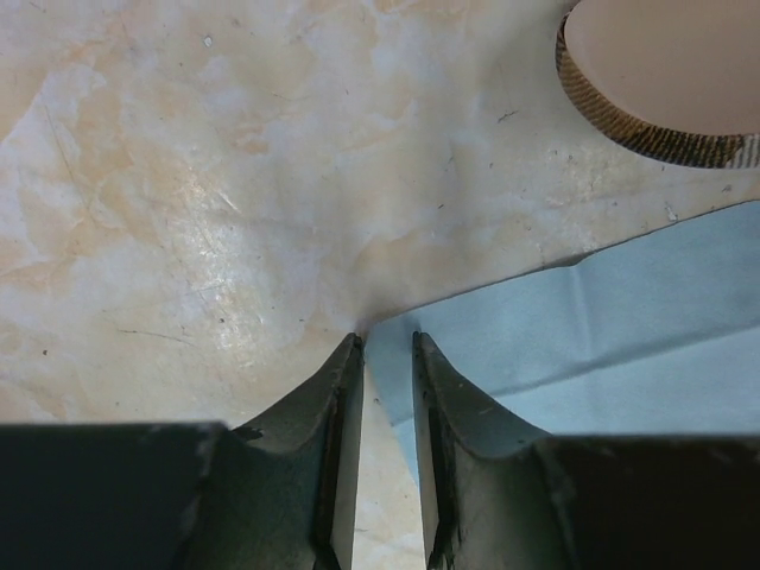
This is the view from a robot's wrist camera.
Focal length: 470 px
- finger-to-light blue cloth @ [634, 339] gap: 0.080 m
